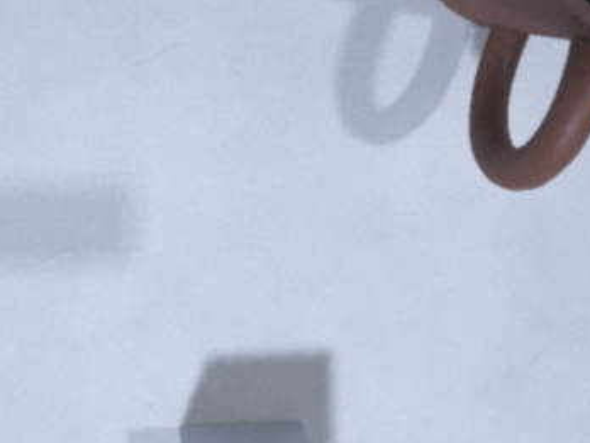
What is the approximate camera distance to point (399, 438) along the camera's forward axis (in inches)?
12.65

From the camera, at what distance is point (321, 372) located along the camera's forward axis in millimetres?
314

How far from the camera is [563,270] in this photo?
316 mm

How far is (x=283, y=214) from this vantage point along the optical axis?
11.87 inches

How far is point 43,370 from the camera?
303mm

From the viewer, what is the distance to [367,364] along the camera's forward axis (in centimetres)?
31.5

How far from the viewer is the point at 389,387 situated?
0.317 meters

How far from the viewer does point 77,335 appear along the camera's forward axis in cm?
30.2
